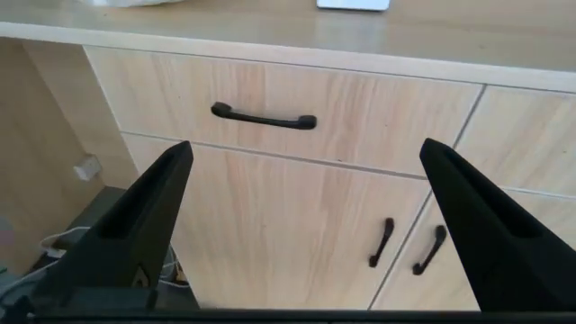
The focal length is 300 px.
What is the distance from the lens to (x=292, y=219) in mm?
534

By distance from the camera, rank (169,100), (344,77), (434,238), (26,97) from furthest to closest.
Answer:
(26,97), (434,238), (169,100), (344,77)

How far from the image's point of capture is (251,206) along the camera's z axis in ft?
1.732

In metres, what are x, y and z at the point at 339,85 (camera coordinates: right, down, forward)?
(0.056, -0.088, 0.324)

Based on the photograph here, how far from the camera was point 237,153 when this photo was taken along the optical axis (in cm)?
43.2

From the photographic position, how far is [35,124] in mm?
1100

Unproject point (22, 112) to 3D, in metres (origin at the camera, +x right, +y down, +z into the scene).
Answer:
(-0.947, -0.192, 1.050)

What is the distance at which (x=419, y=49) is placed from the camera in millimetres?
319

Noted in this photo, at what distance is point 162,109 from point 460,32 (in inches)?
15.36

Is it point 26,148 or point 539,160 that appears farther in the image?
point 26,148

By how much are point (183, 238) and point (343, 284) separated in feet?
1.276

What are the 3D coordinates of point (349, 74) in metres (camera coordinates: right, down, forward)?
(0.065, -0.097, 0.312)

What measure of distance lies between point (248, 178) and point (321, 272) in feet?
1.090

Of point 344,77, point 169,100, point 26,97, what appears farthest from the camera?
point 26,97

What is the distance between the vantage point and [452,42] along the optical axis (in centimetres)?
33.6

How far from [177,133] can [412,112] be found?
31.2 cm

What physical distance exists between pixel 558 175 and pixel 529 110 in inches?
4.85

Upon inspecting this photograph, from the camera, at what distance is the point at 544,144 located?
0.337 m

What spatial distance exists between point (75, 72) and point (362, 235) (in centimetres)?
111.3

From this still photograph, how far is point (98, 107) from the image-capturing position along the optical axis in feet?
3.713

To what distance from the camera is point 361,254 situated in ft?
1.912

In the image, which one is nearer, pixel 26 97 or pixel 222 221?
pixel 222 221
